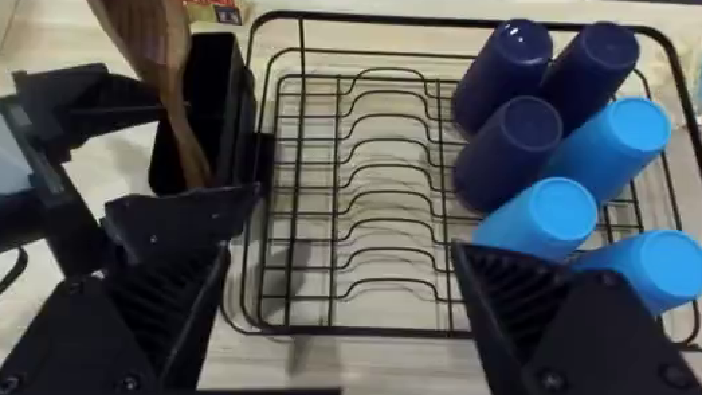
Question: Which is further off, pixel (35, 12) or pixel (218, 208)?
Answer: pixel (35, 12)

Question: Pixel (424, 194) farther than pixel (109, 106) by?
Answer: 0.179 meters

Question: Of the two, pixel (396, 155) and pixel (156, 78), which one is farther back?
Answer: pixel (396, 155)

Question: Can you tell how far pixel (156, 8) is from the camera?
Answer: 0.330 meters

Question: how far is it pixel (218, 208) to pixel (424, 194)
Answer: 0.252 meters

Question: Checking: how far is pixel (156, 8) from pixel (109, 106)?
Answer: 0.074 meters

